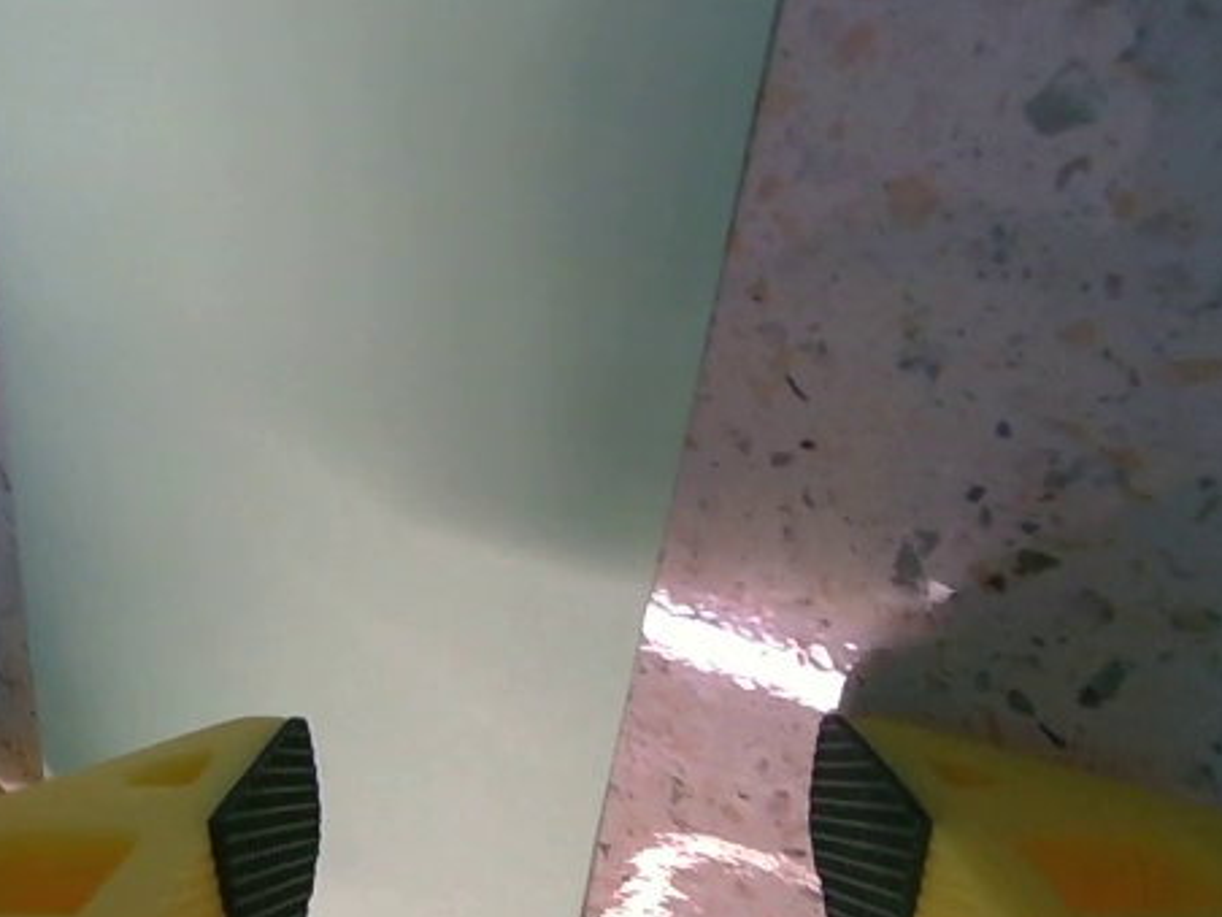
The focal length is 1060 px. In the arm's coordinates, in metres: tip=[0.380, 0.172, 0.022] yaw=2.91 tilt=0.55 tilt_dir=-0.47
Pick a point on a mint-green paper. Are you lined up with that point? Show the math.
Mint-green paper: at (363, 79)
Going straight down, the gripper lands at: (637, 686)
Error right in the picture ≈ -0.028 m
Error up in the picture ≈ 0.058 m
Picture right, in the arm's axes = (cos(yaw), sin(yaw)) = (cos(2.91), sin(2.91)) = (-0.973, 0.230)
Picture up, in the arm's axes = (-sin(yaw), cos(yaw)) = (-0.230, -0.973)
Move = error right × picture right + error up × picture up = -0.028 × (-0.973, 0.230) + 0.058 × (-0.230, -0.973) = (0.014, -0.063) m
New position = tip + move = (0.380, 0.172) + (0.014, -0.063) = (0.394, 0.109) m
Length of the move = √(0.014² + (-0.063)²) = 0.065 m
Lined up (within 0.02 m)? 0.065 ≥ 0.02, so no
